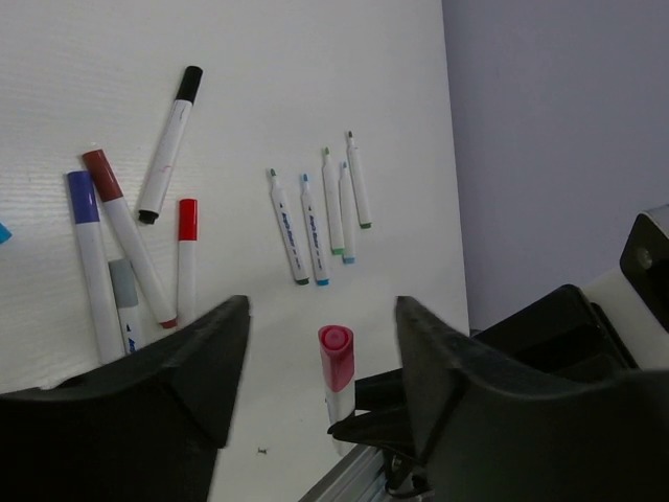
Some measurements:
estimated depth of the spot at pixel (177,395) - 8.2 centimeters
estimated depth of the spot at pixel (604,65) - 62.4 centimeters
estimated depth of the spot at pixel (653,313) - 17.4 centimeters
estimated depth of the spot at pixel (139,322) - 26.0 centimeters
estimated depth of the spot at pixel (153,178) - 27.0 centimeters
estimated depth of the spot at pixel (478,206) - 77.2 centimeters
